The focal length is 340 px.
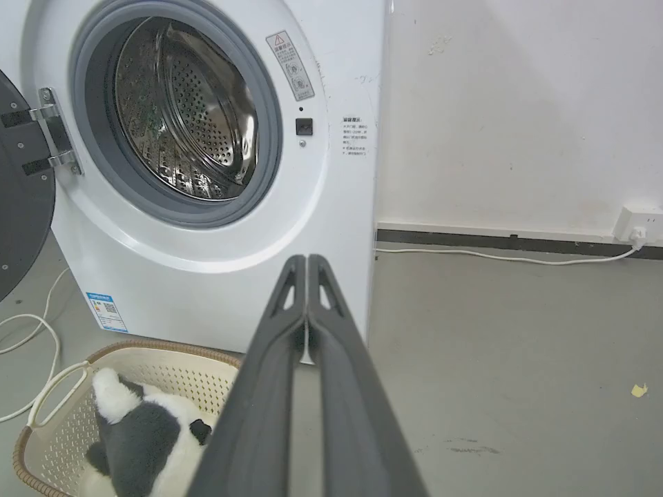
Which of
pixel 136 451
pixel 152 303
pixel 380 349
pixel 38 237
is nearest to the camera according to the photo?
pixel 136 451

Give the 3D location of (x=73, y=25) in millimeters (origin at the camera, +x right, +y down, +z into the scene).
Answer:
(-352, -307, 418)

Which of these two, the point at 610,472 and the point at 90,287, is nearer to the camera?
the point at 610,472

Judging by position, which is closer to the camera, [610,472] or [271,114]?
[271,114]

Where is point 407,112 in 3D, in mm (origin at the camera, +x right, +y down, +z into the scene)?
(199, -357, 905)

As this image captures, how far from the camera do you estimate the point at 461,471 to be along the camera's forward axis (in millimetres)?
542

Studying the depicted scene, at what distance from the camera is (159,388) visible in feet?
1.765

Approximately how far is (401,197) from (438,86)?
0.312 metres

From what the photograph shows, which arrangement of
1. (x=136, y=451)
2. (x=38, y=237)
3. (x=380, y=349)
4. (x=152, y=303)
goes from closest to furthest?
1. (x=136, y=451)
2. (x=38, y=237)
3. (x=152, y=303)
4. (x=380, y=349)

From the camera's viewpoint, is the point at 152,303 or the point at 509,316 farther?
the point at 509,316

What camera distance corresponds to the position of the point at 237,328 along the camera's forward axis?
0.649m

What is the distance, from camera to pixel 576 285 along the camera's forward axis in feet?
3.034

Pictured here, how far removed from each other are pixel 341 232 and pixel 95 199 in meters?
0.442

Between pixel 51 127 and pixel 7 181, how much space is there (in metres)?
0.108

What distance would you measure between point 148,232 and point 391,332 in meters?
0.559

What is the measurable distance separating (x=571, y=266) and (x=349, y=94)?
91.7 cm

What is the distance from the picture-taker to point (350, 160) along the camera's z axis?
434 mm

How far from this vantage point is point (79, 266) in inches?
24.94

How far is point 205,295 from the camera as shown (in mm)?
612

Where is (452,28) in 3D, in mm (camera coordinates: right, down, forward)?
(277, -507, 791)

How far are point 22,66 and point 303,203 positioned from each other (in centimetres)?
46.6

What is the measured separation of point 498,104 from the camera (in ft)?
2.830

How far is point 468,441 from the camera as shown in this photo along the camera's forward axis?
1.911ft
